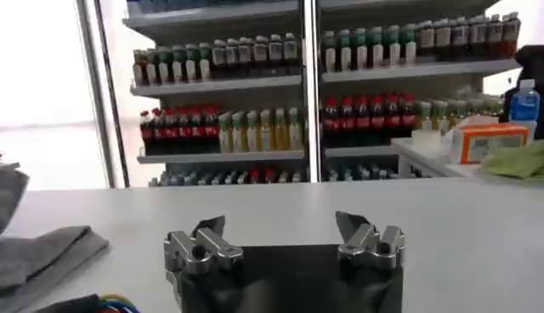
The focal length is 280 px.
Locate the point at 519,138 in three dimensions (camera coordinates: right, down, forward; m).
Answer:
(0.618, -0.060, 0.703)

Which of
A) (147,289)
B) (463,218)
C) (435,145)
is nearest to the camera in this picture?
(147,289)

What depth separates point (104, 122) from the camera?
2142mm

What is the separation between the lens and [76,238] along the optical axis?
416mm

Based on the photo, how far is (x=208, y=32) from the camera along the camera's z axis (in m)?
1.594

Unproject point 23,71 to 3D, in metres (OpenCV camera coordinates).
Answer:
(-1.955, -0.697, 2.163)

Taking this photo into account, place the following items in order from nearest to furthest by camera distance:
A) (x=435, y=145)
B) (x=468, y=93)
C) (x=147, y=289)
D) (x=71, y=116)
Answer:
1. (x=147, y=289)
2. (x=435, y=145)
3. (x=468, y=93)
4. (x=71, y=116)

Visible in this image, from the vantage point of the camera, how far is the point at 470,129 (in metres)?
0.738

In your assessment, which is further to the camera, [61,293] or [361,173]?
[361,173]

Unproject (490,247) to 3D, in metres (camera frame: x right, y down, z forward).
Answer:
(0.269, 0.106, 0.347)

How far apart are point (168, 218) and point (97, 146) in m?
2.124

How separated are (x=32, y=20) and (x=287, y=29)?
194.9 centimetres

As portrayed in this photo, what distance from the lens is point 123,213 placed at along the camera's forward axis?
541 mm

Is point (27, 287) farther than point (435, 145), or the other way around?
point (435, 145)

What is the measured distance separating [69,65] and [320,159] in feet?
6.814

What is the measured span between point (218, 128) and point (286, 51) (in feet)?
1.675

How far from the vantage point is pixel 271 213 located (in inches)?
19.33

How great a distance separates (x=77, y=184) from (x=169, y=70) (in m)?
1.549

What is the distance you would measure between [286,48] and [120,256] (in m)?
1.221

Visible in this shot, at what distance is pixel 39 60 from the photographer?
2.128m

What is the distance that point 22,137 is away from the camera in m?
2.288

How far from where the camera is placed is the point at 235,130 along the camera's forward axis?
1429 millimetres

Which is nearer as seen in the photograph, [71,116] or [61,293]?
[61,293]
